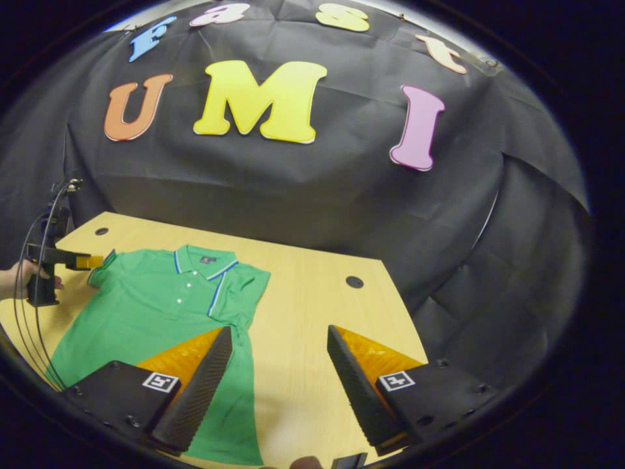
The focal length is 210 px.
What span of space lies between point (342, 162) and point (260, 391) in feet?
1.989

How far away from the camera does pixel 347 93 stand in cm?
44.8

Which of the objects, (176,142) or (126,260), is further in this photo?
(176,142)

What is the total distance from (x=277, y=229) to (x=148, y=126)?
23.23 inches

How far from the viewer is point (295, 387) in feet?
0.823

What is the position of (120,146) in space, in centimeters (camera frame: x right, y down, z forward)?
(-63.6, -36.3, 42.4)

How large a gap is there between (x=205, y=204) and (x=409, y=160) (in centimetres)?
63.6

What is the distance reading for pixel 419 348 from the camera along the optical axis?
14.28 inches

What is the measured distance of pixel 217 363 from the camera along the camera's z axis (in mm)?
91

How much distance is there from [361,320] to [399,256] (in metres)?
0.361

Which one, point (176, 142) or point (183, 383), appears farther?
point (176, 142)

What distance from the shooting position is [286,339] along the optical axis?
34.6 centimetres

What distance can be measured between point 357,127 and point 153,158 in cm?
62.3

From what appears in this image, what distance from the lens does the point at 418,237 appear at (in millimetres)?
663

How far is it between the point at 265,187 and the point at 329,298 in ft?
1.237

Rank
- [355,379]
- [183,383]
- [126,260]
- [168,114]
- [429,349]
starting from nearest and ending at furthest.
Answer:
[183,383]
[355,379]
[126,260]
[168,114]
[429,349]

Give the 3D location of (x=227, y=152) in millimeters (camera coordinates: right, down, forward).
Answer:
(-228, -264, 512)

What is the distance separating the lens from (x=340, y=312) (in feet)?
1.456

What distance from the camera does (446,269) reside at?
2.407ft

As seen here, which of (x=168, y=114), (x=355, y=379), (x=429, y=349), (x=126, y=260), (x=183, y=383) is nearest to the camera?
(x=183, y=383)

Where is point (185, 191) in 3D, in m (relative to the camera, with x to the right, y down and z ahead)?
(-0.390, -0.159, 0.553)

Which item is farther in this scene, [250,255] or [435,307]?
[435,307]

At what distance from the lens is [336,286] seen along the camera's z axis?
0.535 meters
